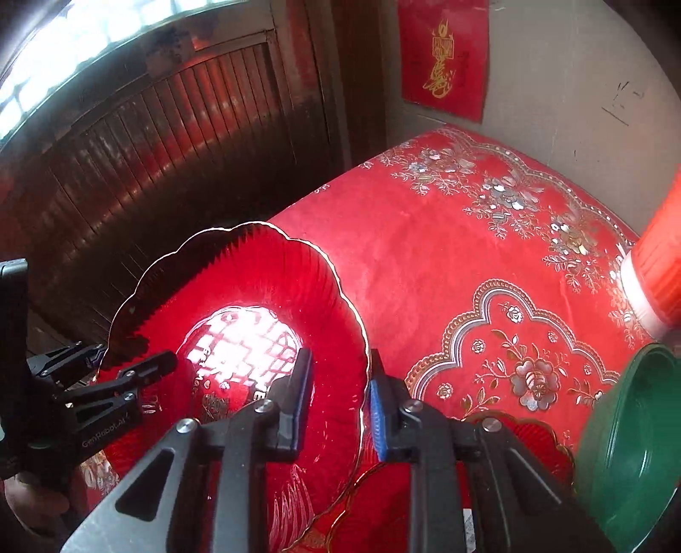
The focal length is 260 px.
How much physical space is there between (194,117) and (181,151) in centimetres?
5.9

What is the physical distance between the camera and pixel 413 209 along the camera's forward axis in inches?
10.28

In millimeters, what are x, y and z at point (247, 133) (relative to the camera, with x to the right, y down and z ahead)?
(-159, -275, 388)

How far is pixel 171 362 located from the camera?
0.542 ft

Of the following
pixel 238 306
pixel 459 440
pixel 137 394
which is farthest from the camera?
pixel 238 306

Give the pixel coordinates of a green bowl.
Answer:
(630, 437)

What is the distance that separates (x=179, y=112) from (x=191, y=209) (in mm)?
178

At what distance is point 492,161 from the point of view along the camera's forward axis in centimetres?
31.2

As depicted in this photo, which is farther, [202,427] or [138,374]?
[138,374]

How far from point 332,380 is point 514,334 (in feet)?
0.482

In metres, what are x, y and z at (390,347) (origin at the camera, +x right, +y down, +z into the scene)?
(0.038, 0.043, 0.183)

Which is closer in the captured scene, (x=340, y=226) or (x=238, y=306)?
(x=238, y=306)

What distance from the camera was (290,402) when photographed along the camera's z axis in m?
0.081

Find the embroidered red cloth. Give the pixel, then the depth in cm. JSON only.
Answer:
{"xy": [468, 255], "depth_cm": 22.0}

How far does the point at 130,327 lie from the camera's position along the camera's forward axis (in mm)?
164

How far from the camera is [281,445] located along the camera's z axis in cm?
6.5

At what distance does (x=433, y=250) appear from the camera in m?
0.228

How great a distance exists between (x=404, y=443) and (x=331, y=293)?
0.100 meters

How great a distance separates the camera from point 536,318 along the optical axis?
0.175 metres
